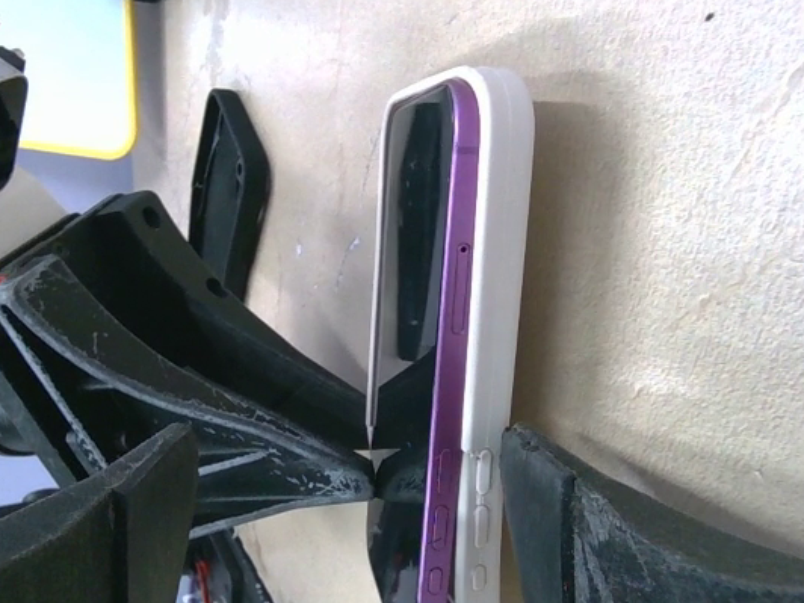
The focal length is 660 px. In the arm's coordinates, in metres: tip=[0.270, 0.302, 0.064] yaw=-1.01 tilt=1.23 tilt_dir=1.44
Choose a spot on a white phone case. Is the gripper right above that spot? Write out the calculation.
White phone case: at (502, 298)
Spot straight below the gripper: (417, 424)
Offset right in the image ≈ 0.016 m
Offset up in the image ≈ 0.031 m
Image right, in the arm's axes = (cos(yaw), sin(yaw)) = (cos(-1.01), sin(-1.01)) = (0.532, -0.847)
Image up, in the arm's axes = (-sin(yaw), cos(yaw)) = (0.847, 0.532)
Move = offset right × image right + offset up × image up = 0.016 × (0.532, -0.847) + 0.031 × (0.847, 0.532) = (0.035, 0.003) m
New position = tip + move = (0.270, 0.302) + (0.035, 0.003) = (0.305, 0.305) m
Length of the move = √(0.035² + 0.003²) = 0.035 m
Lined up (within 0.02 m)? 0.035 ≥ 0.02, so no
